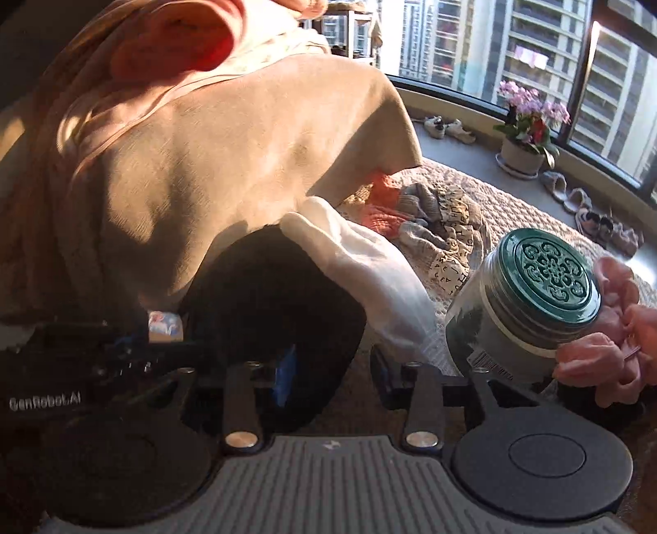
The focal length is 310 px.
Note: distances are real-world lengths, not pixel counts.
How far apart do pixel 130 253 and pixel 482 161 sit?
1.74 m

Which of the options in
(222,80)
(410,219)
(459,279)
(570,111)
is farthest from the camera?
(570,111)

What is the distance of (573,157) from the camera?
4.187 feet

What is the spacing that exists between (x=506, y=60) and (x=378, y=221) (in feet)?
6.43

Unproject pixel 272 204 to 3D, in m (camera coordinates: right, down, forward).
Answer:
(-0.045, -0.055, 0.221)

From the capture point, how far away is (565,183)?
4.127 feet

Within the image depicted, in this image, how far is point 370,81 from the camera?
0.786ft

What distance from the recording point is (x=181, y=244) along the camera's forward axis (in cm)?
16.5

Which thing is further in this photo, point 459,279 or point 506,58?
point 506,58

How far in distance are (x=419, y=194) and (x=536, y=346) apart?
17.4cm

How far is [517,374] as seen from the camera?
5.07 inches

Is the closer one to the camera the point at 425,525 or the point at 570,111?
the point at 425,525

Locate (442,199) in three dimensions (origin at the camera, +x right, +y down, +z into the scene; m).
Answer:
(0.097, -0.069, 0.252)

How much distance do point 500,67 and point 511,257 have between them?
2031 millimetres

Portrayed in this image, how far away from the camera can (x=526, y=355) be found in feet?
0.40

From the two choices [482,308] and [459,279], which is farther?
[459,279]

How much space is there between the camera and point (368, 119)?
25.6 centimetres

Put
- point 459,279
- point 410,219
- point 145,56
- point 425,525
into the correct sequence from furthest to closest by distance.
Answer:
point 410,219 > point 459,279 > point 145,56 > point 425,525

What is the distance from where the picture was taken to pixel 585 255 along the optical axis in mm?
248

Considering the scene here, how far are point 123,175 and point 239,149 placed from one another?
74 mm

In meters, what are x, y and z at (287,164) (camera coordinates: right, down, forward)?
(-0.034, -0.083, 0.214)

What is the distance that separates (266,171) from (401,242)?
115 millimetres

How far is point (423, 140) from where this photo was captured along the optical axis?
1.60m
